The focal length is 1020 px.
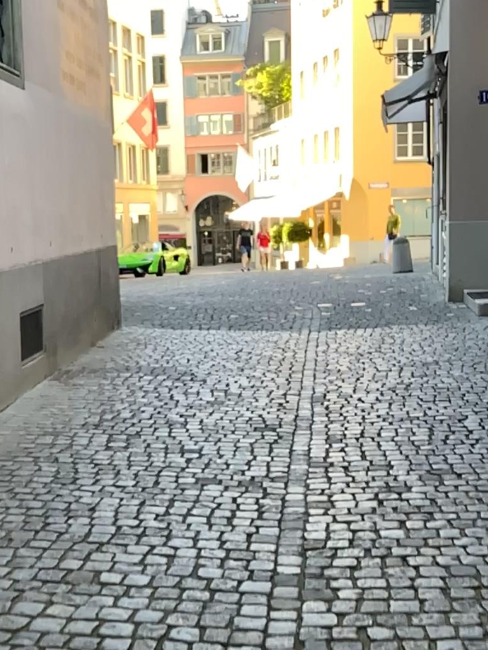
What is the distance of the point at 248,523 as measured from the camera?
4137 mm

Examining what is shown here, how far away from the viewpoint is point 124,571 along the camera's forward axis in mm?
3595

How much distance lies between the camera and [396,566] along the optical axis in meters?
3.61

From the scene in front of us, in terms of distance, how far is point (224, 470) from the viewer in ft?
16.1

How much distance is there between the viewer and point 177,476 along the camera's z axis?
484 centimetres

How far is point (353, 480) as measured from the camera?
15.4 ft
